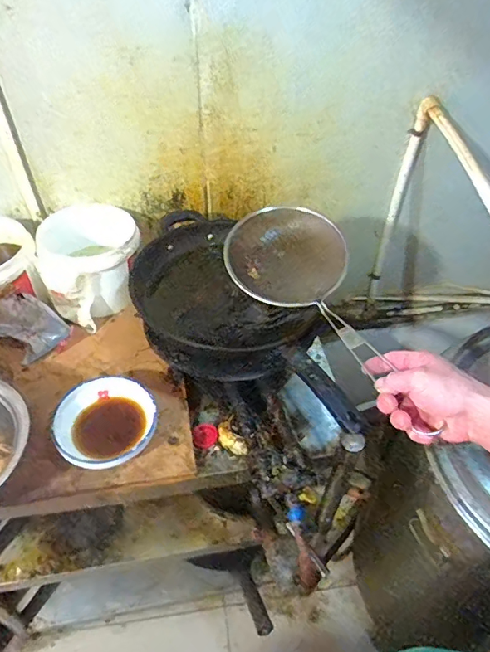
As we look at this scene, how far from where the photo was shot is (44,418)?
0.78m

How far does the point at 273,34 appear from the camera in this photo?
0.81 metres

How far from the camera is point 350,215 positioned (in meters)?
1.12

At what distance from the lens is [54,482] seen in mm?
724

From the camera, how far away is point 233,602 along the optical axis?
1.34 meters

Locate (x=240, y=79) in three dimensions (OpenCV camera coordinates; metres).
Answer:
(-0.008, -0.452, 0.854)

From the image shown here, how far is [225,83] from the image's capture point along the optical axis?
0.85m

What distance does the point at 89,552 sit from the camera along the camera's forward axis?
3.277 feet

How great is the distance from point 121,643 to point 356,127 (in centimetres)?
144.5

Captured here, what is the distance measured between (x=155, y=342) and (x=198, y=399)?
5.94 inches

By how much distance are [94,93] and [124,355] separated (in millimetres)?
481

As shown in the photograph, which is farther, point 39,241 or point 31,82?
point 39,241

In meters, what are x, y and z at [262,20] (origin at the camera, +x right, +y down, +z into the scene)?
(0.030, -0.519, 0.792)

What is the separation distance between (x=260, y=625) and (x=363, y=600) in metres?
0.43

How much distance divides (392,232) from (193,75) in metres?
0.62

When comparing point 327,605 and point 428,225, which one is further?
point 327,605

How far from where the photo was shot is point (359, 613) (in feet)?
4.46

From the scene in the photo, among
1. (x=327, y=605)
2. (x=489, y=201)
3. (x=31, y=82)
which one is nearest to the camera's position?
(x=489, y=201)

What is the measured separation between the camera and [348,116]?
93.2 centimetres

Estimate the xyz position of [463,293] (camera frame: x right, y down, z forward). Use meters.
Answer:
(0.636, -0.096, 1.362)

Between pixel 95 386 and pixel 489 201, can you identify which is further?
pixel 95 386

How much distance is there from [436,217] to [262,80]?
0.58m

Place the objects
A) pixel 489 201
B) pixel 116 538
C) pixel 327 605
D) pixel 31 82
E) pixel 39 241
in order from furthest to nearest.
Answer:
pixel 327 605, pixel 116 538, pixel 39 241, pixel 31 82, pixel 489 201
